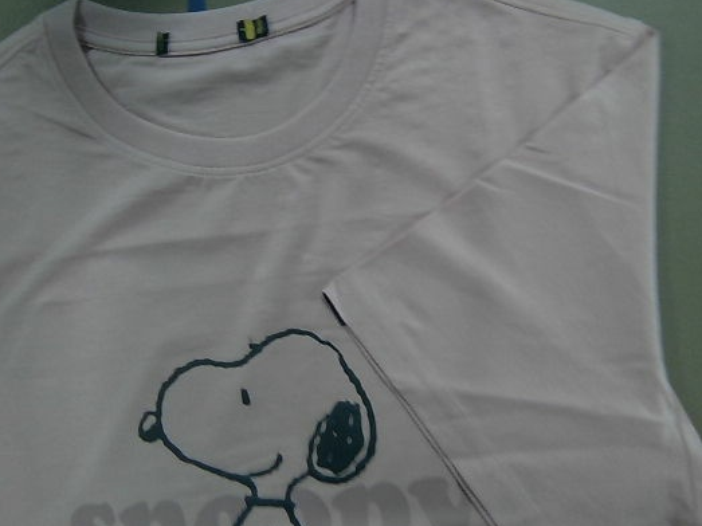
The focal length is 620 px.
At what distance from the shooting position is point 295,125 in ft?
1.067

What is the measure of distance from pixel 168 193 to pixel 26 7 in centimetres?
14.1

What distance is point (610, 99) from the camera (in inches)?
12.15

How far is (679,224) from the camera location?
0.992 feet

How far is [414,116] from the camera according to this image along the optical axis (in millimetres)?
319

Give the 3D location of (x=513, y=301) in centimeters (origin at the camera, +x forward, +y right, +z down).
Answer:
(30.6, 8.0, 1.9)

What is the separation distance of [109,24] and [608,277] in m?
0.297

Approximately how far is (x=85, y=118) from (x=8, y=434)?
174 mm

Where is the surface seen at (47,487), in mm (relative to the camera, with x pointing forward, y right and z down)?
(325, -158, 117)

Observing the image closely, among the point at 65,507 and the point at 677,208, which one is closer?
the point at 677,208

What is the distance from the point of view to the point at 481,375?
0.305 m

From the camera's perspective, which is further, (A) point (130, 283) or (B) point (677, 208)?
(A) point (130, 283)

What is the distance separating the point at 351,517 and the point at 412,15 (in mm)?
257

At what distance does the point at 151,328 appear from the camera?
325 mm

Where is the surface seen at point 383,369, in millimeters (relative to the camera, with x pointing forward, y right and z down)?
(311, 16, 53)

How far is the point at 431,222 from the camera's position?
314mm

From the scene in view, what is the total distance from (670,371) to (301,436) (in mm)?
181

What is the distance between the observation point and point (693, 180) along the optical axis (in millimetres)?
303

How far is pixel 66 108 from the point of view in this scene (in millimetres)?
339

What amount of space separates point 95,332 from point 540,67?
268 mm
